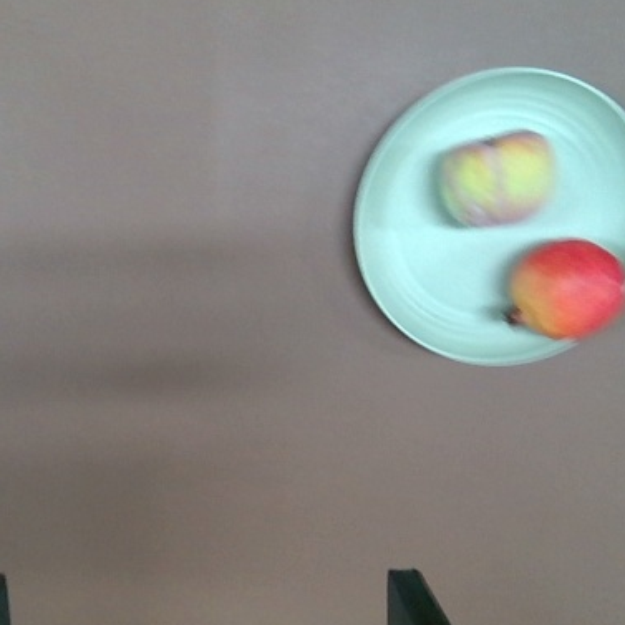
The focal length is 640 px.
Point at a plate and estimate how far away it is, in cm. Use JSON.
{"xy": [433, 271], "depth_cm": 52.4}
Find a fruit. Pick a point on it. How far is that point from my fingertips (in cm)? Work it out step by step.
Where the fingertips would meet: pixel (198, 581), depth ≈ 16.4 cm
Fruit: pixel (496, 179), depth ≈ 43.9 cm
Forward = object depth − fingertip depth = 43.9 − 16.4 = 27.5 cm
Right of the fingertips ≈ 18.6 cm
Down from the fingertips ≈ -17.5 cm
Straight-line distance = √(forward² + right² + down²) = √(27.5² + 18.6² + (-17.5)²) = 37.5 cm
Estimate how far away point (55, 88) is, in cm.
52.0
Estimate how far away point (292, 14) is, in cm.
48.8
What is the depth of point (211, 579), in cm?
62.6
